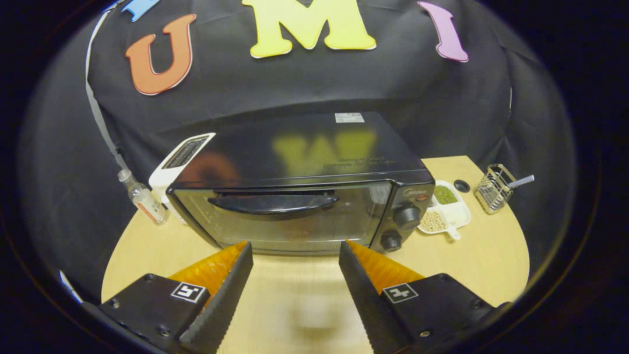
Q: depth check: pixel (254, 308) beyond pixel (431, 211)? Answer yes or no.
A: No.
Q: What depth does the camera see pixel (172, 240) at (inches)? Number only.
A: 13.1
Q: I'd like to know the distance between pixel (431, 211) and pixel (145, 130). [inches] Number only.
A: 36.5
